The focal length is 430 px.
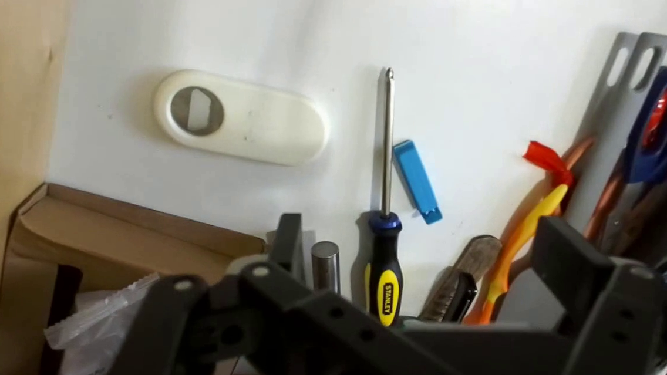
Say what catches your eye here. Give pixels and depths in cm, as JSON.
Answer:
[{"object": "cardboard box", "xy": [144, 218], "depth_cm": 28.6}]

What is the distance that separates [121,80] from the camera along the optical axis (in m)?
0.25

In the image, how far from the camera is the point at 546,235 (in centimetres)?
15.0

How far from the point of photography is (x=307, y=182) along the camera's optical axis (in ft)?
0.95

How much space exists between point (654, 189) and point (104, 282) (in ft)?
1.24

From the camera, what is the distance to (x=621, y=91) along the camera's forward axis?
0.27 m

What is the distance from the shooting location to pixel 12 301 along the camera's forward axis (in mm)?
263

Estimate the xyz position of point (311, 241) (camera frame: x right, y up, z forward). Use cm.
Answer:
(-1.6, -3.9, 31.0)

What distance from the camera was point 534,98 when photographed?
0.28m

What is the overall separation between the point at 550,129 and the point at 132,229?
0.932ft

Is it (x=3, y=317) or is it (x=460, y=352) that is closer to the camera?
(x=460, y=352)

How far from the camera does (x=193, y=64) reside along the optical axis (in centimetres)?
24.8

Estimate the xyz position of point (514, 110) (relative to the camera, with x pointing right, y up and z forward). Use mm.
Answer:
(118, 50, 281)

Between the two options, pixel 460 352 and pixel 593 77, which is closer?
pixel 460 352

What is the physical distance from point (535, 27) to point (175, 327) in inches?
10.15

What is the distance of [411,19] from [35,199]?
0.25m

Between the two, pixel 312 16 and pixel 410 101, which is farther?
pixel 410 101

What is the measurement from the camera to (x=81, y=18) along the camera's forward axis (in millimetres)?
233
